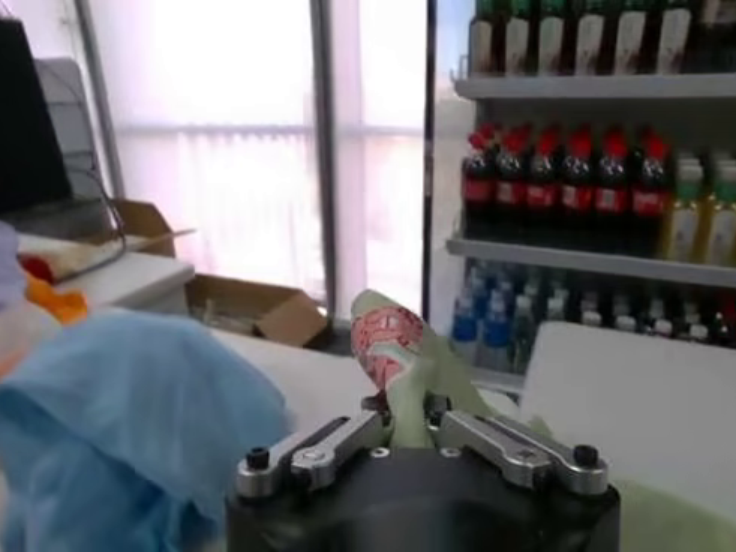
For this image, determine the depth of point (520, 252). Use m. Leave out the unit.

1.118

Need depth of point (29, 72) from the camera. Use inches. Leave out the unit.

36.5

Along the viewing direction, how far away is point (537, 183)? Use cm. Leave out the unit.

107.6

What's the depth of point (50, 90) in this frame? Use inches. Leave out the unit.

94.4

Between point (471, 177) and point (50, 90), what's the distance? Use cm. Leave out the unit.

227.1

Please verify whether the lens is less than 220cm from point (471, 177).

Yes

